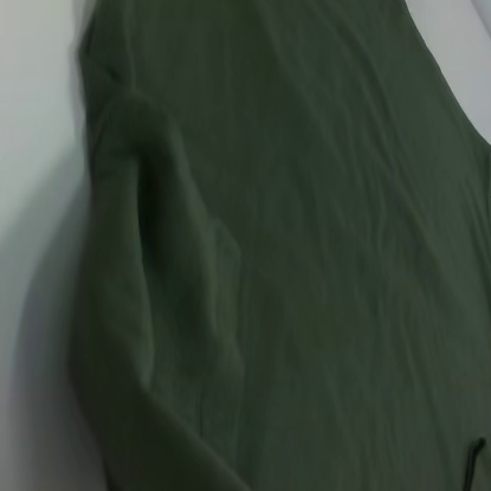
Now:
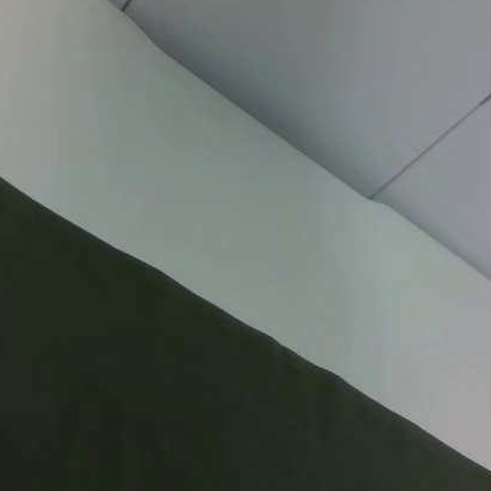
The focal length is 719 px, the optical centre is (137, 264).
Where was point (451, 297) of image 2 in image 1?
[465, 33]
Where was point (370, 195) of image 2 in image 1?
out of view
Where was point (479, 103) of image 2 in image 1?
out of view
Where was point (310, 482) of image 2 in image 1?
[378, 108]
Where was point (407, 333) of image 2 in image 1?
[438, 42]
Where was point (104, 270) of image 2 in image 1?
out of view
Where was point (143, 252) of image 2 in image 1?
out of view
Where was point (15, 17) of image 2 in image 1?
out of view
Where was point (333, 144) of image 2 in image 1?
out of view
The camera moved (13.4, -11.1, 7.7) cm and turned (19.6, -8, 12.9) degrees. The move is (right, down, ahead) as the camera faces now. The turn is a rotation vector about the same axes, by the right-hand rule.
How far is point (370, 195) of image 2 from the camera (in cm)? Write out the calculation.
In image 1: out of view, so can't triangulate
Depth ≈ 86.2 cm
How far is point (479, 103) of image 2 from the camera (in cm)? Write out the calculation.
In image 1: out of view, so can't triangulate
Depth ≈ 78.2 cm
